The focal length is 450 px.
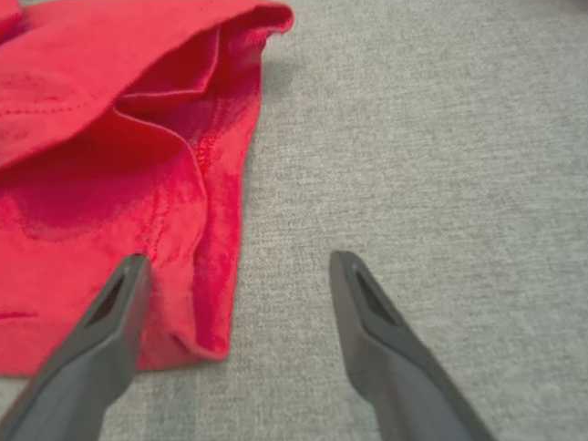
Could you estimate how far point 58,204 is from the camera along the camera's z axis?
0.137 meters

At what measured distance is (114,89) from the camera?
122 millimetres

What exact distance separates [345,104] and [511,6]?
0.091 m

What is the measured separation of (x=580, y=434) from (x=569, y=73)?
12.4 centimetres

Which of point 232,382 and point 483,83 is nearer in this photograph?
point 232,382

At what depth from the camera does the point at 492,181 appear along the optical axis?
0.476ft

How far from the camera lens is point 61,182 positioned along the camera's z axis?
14.0 cm

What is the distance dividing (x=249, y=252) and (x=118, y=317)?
0.179 ft

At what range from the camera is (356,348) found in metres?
0.090

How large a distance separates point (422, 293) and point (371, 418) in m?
0.035

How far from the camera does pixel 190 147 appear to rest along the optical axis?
140 millimetres

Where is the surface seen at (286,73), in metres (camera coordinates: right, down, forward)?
(-0.003, -0.058, 0.180)

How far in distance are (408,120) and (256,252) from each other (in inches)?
2.83

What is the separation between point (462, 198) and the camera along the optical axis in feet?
0.466

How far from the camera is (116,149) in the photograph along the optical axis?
13.9cm

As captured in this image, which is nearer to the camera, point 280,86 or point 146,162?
point 146,162

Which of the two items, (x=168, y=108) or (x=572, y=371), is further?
(x=168, y=108)

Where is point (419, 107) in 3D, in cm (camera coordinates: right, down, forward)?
(4.3, -3.9, 16.5)

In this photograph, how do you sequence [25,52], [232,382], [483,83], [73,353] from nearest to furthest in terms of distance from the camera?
1. [73,353]
2. [232,382]
3. [25,52]
4. [483,83]

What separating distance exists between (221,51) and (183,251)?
0.241 feet

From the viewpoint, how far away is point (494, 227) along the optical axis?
0.445 feet

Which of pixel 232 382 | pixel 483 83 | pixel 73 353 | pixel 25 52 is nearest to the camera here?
pixel 73 353

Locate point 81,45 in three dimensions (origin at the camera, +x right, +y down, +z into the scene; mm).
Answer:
(-68, -57, 136)
